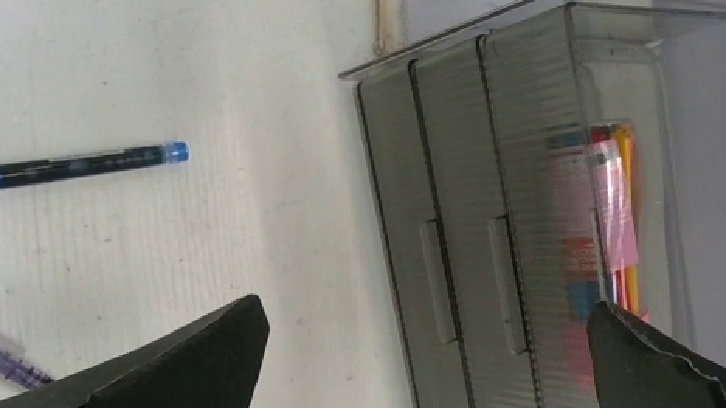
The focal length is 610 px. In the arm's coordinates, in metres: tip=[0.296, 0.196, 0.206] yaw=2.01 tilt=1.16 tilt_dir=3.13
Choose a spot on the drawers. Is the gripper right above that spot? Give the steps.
Drawers: at (490, 276)
Where the gripper would land: (156, 304)
Error right in the picture ~ 0.143 m
Error up in the picture ~ 0.016 m
Picture right, in the arm's axes = (cos(yaw), sin(yaw)) = (cos(2.01), sin(2.01)) = (-0.425, 0.905)
Picture up, in the arm's axes = (-sin(yaw), cos(yaw)) = (-0.905, -0.425)
Move = error right * picture right + error up * picture up = 0.143 * (-0.425, 0.905) + 0.016 * (-0.905, -0.425) = (-0.075, 0.123) m
Target = tip + move = (0.296, 0.196) + (-0.075, 0.123) = (0.221, 0.319) m
Length of the move = sqrt((-0.075)**2 + 0.123**2) = 0.144 m
Lined up (within 0.02 m)? 0.144 >= 0.02, so no
